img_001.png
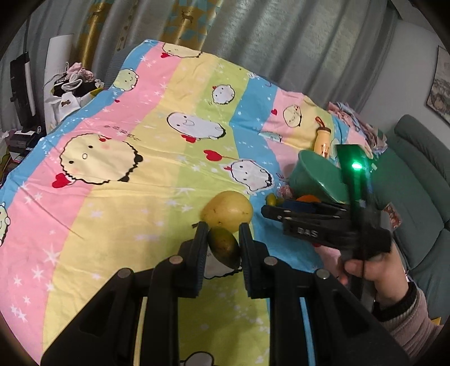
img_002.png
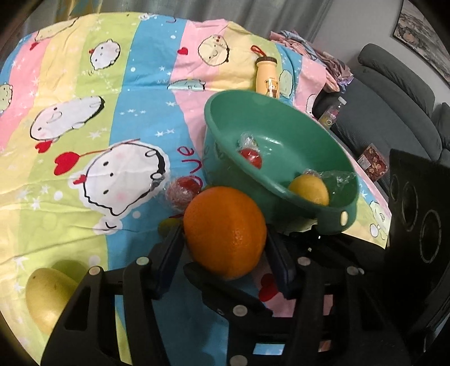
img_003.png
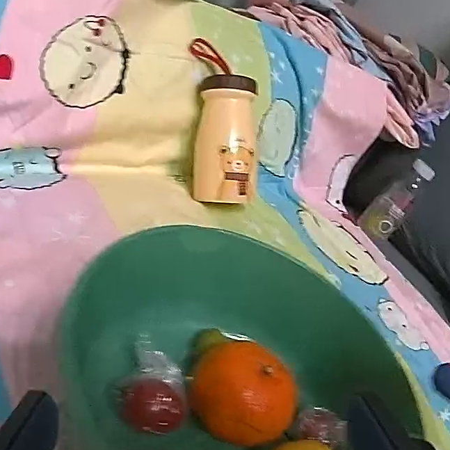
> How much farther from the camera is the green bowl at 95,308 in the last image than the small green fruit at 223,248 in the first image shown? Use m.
0.100
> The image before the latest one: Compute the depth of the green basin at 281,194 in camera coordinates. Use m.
0.113
